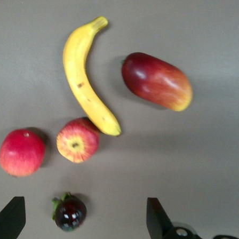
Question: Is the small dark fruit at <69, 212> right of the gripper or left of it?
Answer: left

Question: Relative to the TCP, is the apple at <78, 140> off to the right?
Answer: no

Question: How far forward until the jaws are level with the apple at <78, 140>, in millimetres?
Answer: 160 mm

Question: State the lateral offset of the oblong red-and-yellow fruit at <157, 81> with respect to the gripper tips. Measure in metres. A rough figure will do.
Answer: 0.09 m right

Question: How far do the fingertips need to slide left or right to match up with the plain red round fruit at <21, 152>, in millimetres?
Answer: 112 mm left

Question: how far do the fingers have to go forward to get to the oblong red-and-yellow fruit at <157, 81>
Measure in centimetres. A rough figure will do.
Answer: 15 cm

